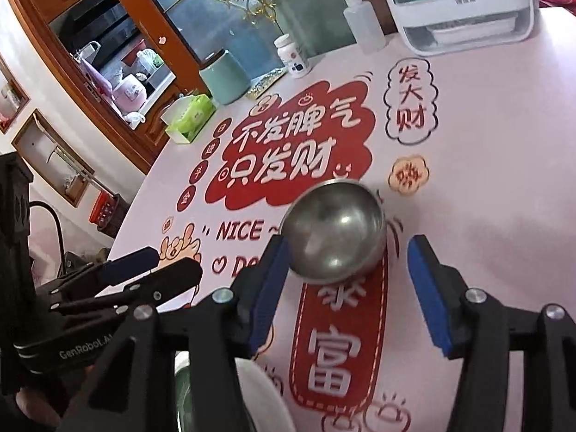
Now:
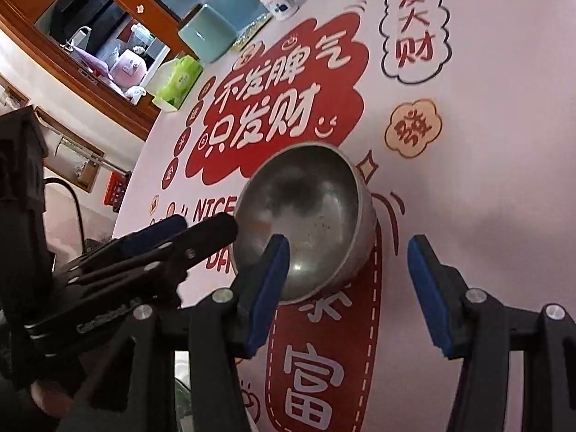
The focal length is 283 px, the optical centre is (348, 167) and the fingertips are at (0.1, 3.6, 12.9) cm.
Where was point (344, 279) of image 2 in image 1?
[361, 274]
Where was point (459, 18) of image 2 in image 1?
[446, 94]
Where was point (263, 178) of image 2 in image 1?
[301, 204]
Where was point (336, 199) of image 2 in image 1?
[361, 219]
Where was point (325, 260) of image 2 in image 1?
[348, 261]
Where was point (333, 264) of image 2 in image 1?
[354, 264]
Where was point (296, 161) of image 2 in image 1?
[329, 193]
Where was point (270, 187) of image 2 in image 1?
[308, 210]
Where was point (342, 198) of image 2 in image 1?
[365, 219]
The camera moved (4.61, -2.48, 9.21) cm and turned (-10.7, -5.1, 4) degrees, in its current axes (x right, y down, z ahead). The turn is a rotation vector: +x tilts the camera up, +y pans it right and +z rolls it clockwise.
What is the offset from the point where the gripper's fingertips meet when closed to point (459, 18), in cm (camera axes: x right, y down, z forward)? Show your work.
Match in image 1: (446, 94)
Lens distortion: too large to triangulate
Depth by eye: about 26.1 cm
Right of the camera: about 12.1 cm
Down from the camera: about -16.2 cm
Offset = (right, down, depth) - fingertips = (12.1, -16.2, 26.1) - (0.1, 3.6, 12.9) = (12.0, -19.8, 13.2) cm
Would closing now pinch that exact spot? no
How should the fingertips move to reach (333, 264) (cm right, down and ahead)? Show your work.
Match in image 1: (354, 264)
Lens distortion: small
Corrected for the turn = (354, 264) rotated by (10.7, 5.1, -4) degrees = (383, 207)
Shift in y = 207 - 264 = -57 px
Pixels from centre = 207 - 167 = 40 px
Depth = (focal length * move down - pixels from centre * move ahead) / shift = (283 * (-2.48) - 40 * 9.21) / (-57) = (-701.84 - 368.4) / (-57) = -1070.24 / (-57) = 18.8 cm
Right of the camera: about -1.0 cm
Down from the camera: about 6.7 cm
Offset = (right, down, depth) - fingertips = (-1.0, 6.7, 18.8) - (0.1, 3.6, 12.9) = (-1.1, 3.1, 5.9) cm
Would closing now pinch that exact spot? no
